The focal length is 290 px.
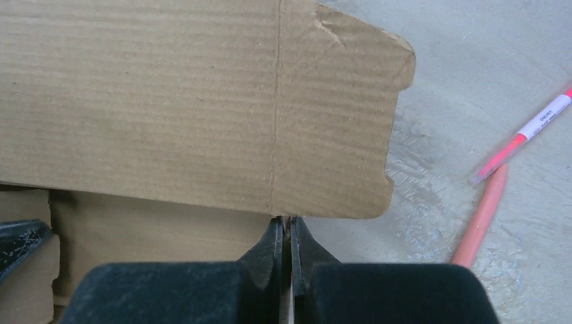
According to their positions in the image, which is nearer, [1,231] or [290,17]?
[290,17]

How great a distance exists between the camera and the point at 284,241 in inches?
4.45

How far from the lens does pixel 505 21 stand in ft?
0.821

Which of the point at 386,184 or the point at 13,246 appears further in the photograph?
the point at 13,246

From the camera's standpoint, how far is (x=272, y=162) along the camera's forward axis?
11.0cm

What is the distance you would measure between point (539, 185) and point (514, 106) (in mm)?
65

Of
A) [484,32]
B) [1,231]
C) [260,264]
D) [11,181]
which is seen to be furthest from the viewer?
[484,32]

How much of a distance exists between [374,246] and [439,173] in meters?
0.076

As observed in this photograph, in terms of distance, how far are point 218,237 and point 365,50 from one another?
14.0 centimetres

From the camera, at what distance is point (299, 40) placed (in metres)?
0.098

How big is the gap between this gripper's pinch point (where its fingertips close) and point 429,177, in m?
0.135

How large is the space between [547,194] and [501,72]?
0.104m

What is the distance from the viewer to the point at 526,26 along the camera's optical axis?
24.8 centimetres

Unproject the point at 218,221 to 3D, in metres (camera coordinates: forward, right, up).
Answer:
(0.183, -0.046, -0.035)

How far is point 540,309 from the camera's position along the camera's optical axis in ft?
0.669

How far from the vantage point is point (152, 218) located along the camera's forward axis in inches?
7.37

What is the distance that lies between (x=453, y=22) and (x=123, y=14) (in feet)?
0.853

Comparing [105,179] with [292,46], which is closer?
[292,46]

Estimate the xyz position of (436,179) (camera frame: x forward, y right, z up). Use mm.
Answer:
(226, 112, -11)

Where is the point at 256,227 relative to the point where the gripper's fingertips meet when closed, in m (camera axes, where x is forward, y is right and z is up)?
(0.033, -0.020, -0.012)

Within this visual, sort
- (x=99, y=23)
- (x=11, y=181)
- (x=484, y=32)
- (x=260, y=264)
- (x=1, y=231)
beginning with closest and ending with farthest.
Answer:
(x=260, y=264) → (x=99, y=23) → (x=11, y=181) → (x=1, y=231) → (x=484, y=32)

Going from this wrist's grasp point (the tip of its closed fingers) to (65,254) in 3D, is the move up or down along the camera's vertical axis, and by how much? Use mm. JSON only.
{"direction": "down", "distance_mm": 34}

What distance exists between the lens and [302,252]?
0.096 metres

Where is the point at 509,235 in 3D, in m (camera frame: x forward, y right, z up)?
(0.215, 0.162, -0.051)

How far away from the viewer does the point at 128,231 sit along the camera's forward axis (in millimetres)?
191

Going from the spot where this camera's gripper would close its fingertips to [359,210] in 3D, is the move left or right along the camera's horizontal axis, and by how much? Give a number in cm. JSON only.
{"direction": "right", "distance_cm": 2.7}
